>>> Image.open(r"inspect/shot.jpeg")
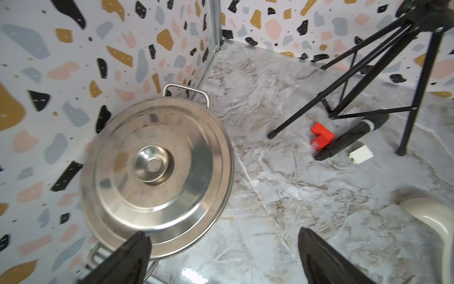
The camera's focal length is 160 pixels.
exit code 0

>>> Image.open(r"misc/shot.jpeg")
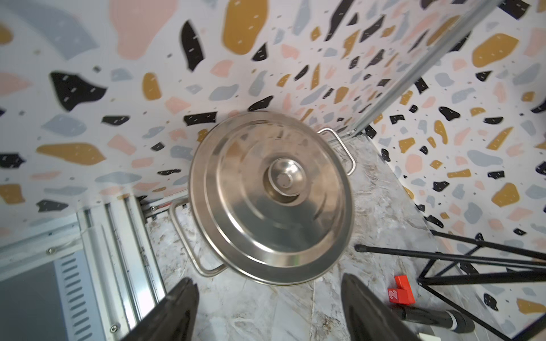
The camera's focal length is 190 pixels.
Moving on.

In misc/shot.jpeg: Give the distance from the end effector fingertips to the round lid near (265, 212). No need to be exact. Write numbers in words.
One hundred sixty-six millimetres
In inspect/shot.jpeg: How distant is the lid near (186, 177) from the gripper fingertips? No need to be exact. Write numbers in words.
One hundred seventy-four millimetres
